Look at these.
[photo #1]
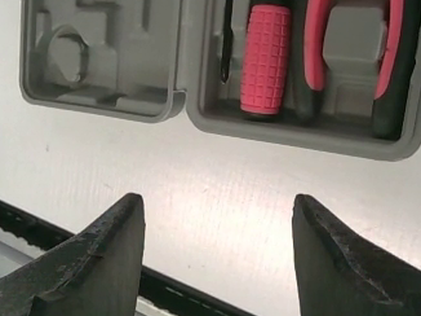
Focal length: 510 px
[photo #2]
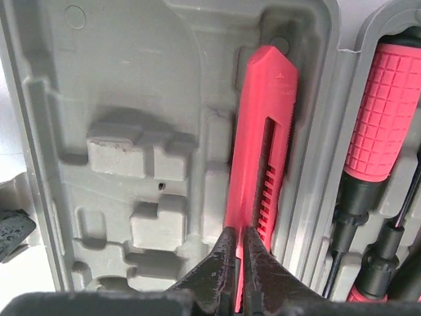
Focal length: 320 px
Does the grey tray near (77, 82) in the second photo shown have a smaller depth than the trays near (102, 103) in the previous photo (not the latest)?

yes

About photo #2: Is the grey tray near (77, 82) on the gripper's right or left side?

left

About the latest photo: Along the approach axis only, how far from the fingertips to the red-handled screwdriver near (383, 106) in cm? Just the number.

2.0

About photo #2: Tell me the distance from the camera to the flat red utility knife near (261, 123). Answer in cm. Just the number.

13.0

